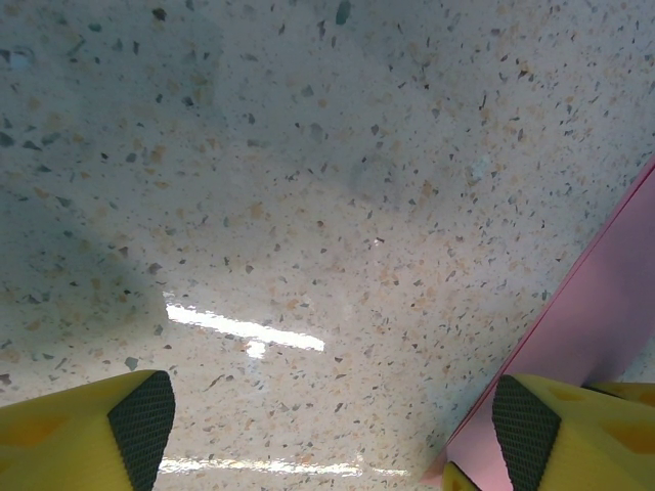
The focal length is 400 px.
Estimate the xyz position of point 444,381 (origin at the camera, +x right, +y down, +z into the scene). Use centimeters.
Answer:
(4.8, 5.5, 16.2)

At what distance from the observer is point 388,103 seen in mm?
108

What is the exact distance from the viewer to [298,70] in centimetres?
9.6

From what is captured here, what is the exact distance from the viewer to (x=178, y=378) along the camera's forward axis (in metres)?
0.115

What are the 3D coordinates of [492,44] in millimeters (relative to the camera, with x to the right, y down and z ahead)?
(47, -57, 113)

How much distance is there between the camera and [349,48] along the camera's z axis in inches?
3.86

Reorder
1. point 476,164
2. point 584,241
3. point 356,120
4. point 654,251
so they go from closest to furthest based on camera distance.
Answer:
point 356,120 < point 476,164 < point 584,241 < point 654,251

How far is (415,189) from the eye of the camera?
0.121 metres

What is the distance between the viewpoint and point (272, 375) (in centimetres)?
12.7

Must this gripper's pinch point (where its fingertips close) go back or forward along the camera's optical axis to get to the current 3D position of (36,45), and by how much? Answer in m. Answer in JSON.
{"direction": "back", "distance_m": 0.017}

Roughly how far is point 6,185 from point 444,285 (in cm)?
12.6

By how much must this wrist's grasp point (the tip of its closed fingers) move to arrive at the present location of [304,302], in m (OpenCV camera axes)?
(-0.008, -0.017, 0.028)

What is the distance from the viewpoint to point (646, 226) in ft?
0.576

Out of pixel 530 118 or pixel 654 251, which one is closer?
pixel 530 118

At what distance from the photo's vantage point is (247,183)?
0.332ft

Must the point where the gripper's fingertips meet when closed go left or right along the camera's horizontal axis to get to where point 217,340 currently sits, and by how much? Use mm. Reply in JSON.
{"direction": "left", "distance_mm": 33}

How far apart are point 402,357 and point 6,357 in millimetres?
118

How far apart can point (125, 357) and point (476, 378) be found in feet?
0.449

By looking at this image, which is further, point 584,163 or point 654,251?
point 654,251

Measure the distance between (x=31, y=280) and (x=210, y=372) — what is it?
0.052m

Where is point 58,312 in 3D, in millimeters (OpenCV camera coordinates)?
(-65, 16, 95)

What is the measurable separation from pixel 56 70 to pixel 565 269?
18.2 centimetres

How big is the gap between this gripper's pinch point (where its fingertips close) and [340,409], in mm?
58

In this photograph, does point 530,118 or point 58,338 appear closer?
point 58,338

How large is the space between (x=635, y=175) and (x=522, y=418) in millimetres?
132

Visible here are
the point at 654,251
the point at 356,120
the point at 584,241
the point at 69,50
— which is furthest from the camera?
the point at 654,251

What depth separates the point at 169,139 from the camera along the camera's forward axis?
9.1 cm
